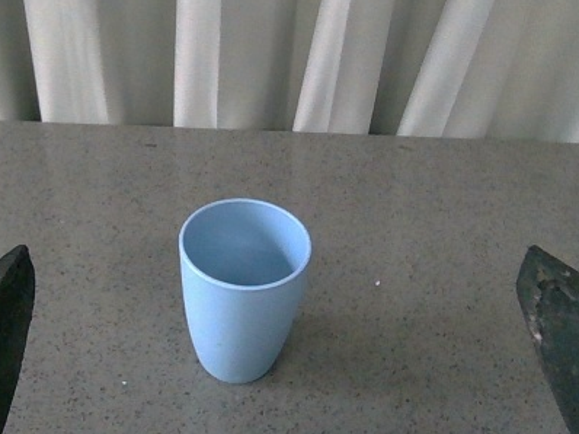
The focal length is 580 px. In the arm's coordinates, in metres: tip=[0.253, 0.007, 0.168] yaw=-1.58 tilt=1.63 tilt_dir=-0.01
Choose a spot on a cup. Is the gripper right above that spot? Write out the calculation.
Cup: at (243, 249)
Where the gripper would land: below the image
Gap right in the image ≈ 0.015 m
Gap up in the image ≈ 0.240 m
Image right, in the arm's axes = (cos(yaw), sin(yaw)) = (cos(-1.58), sin(-1.58)) = (-0.009, -1.000)
Image up, in the arm's axes = (-sin(yaw), cos(yaw)) = (1.000, -0.009)
Move = gap right × image right + gap up × image up = 0.015 × (-0.009, -1.000) + 0.240 × (1.000, -0.009) = (0.240, -0.017) m
Goal = tip + move = (0.253, 0.007) + (0.240, -0.017) = (0.493, -0.010) m
Distance to move = √(0.240² + (-0.017)²) = 0.241 m
Lined up (within 0.02 m)? 0.241 ≥ 0.02, so no
